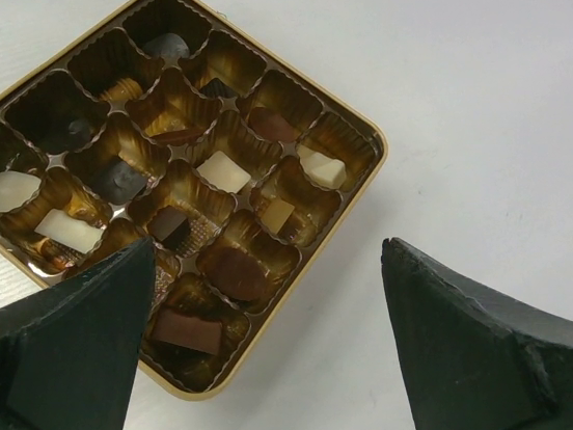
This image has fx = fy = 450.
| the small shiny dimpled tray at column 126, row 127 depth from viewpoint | 24.2cm |
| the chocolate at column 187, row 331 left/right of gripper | left |
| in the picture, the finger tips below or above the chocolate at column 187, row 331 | above |
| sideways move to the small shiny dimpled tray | left by 7.7cm |
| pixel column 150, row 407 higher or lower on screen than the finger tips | lower |
